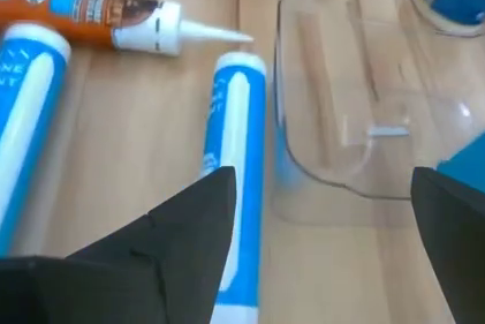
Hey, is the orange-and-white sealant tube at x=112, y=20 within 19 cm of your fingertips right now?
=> No.
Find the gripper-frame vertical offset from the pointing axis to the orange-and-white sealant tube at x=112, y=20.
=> Up 2.1 cm.
